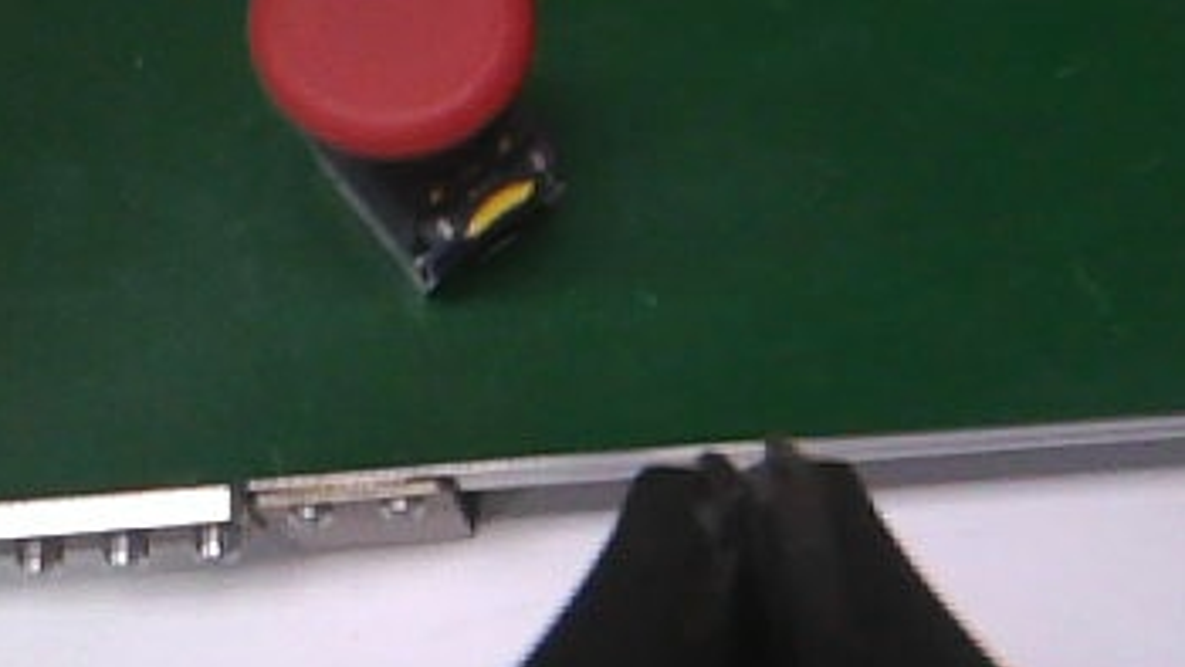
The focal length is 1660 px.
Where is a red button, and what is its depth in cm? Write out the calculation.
Position in the image: (387, 11)
Endpoints: (252, 27), (533, 27)
Apparent size = 533 - 252 = 281 px
Physical size ~ 3.8 cm
Distance = focal length * physical size / apparent size = 1660 * 3.8 / 281 = 22.4 cm
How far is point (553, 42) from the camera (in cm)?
30.9
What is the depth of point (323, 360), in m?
0.286
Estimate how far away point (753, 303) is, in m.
0.297
